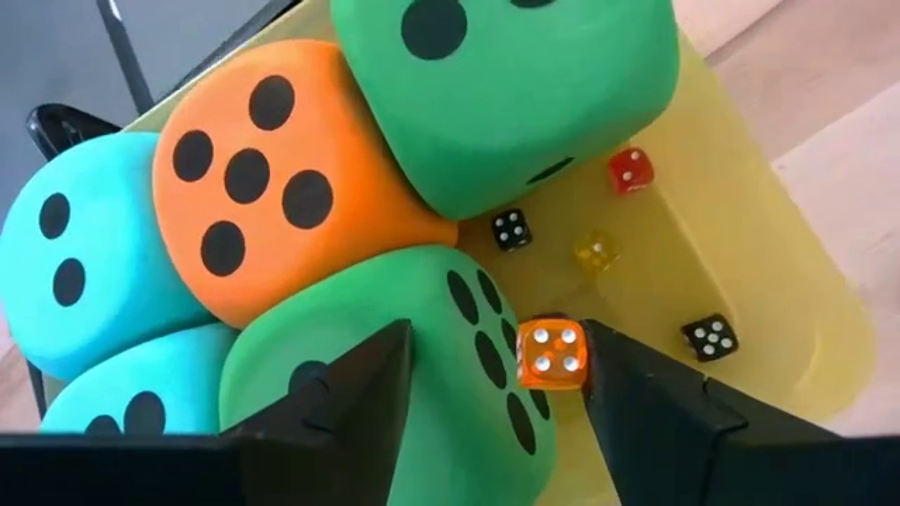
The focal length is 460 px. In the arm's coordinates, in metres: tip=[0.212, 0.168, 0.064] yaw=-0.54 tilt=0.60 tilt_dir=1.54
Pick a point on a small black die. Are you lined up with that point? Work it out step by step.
Small black die: pixel (710, 336)
Spot straight below the gripper: (541, 334)
Error right in the picture ≈ 0.061 m
Error up in the picture ≈ -0.001 m
Picture right, in the arm's axes = (cos(yaw), sin(yaw)) = (cos(-0.54), sin(-0.54)) = (0.858, -0.514)
Picture up, in the arm's axes = (-sin(yaw), cos(yaw)) = (0.514, 0.858)
Move = error right × picture right + error up × picture up = 0.061 × (0.858, -0.514) + (-0.001) × (0.514, 0.858) = (0.052, -0.032) m
Goal = tip + move = (0.212, 0.168) + (0.052, -0.032) = (0.264, 0.136) m
Length of the move = √(0.052² + (-0.032)²) = 0.061 m
Lined up (within 0.02 m)? 0.061 ≥ 0.02, so no
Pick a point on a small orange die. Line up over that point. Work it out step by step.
Small orange die: pixel (551, 342)
Spot straight below the gripper: (541, 334)
Error right in the picture ≈ 0.015 m
Error up in the picture ≈ -0.002 m
Picture right, in the arm's axes = (cos(yaw), sin(yaw)) = (cos(-0.54), sin(-0.54)) = (0.858, -0.514)
Picture up, in the arm's axes = (-sin(yaw), cos(yaw)) = (0.514, 0.858)
Move = error right × picture right + error up × picture up = 0.015 × (0.858, -0.514) + (-0.002) × (0.514, 0.858) = (0.012, -0.009) m
Goal = tip + move = (0.212, 0.168) + (0.012, -0.009) = (0.224, 0.159) m
Length of the move = √(0.012² + (-0.009)²) = 0.015 m
Lined up already (within 0.02 m)? 0.015 < 0.02, so yes
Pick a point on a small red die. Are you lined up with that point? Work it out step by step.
Small red die: pixel (629, 163)
Spot straight below the gripper: (541, 334)
Error right in the picture ≈ 0.038 m
Error up in the picture ≈ 0.066 m
Picture right, in the arm's axes = (cos(yaw), sin(yaw)) = (cos(-0.54), sin(-0.54)) = (0.858, -0.514)
Picture up, in the arm's axes = (-sin(yaw), cos(yaw)) = (0.514, 0.858)
Move = error right × picture right + error up × picture up = 0.038 × (0.858, -0.514) + 0.066 × (0.514, 0.858) = (0.067, 0.037) m
Goal = tip + move = (0.212, 0.168) + (0.067, 0.037) = (0.279, 0.205) m
Length of the move = √(0.067² + 0.037²) = 0.077 m
Lined up (within 0.02 m)? 0.077 ≥ 0.02, so no
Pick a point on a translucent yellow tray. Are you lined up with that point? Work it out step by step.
Translucent yellow tray: pixel (723, 255)
Spot straight below the gripper: (541, 334)
Error right in the picture ≈ 0.068 m
Error up in the picture ≈ 0.028 m
Picture right, in the arm's axes = (cos(yaw), sin(yaw)) = (cos(-0.54), sin(-0.54)) = (0.858, -0.514)
Picture up, in the arm's axes = (-sin(yaw), cos(yaw)) = (0.514, 0.858)
Move = error right × picture right + error up × picture up = 0.068 × (0.858, -0.514) + 0.028 × (0.514, 0.858) = (0.073, -0.011) m
Goal = tip + move = (0.212, 0.168) + (0.073, -0.011) = (0.285, 0.157) m
Length of the move = √(0.073² + (-0.011)²) = 0.074 m
Lined up (within 0.02 m)? 0.074 ≥ 0.02, so no
